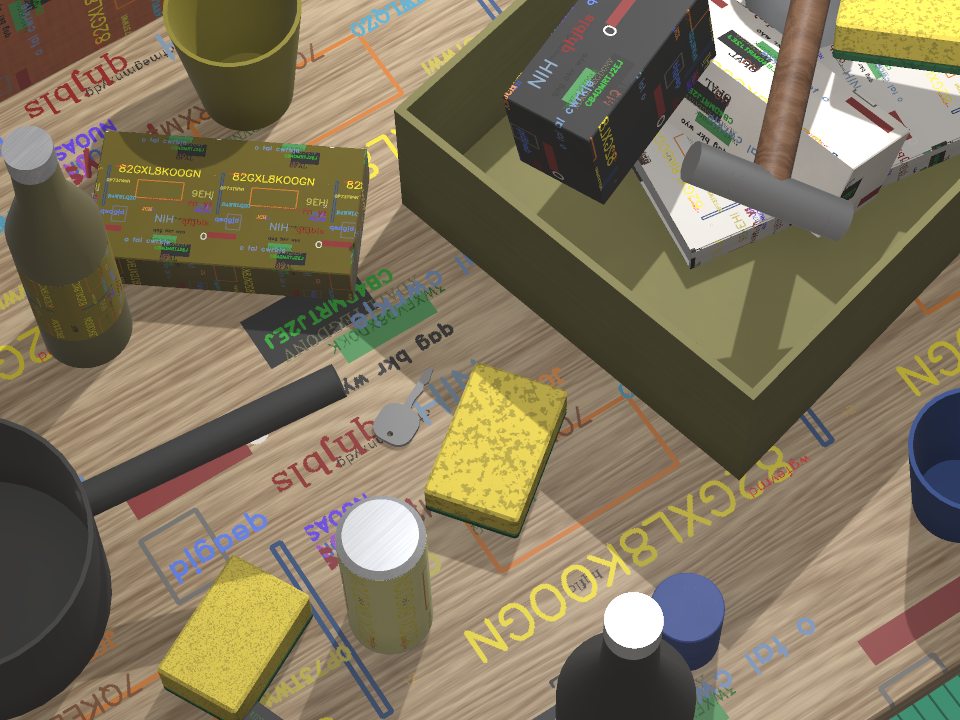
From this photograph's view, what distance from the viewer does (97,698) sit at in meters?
1.613

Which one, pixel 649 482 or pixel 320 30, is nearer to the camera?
pixel 649 482

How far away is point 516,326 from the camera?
172.2 centimetres

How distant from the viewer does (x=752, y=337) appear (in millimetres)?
1713

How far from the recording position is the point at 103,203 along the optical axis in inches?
67.95

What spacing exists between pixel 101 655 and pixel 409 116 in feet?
1.278

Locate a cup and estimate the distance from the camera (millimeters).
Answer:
(235, 40), 1804 millimeters

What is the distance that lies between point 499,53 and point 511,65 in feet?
0.098

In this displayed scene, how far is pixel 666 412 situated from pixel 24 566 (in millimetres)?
420

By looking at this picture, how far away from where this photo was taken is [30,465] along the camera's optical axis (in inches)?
64.45

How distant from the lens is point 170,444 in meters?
1.574

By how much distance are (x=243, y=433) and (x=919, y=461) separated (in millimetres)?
425

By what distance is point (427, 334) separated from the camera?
5.646 feet

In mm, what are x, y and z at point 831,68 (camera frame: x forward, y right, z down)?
(1776, 239, -198)

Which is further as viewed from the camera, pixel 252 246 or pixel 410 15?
pixel 410 15

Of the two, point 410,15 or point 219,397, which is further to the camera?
point 410,15

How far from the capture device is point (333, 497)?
1.670 m

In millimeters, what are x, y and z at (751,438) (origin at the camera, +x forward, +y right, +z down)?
(1623, 169, 49)
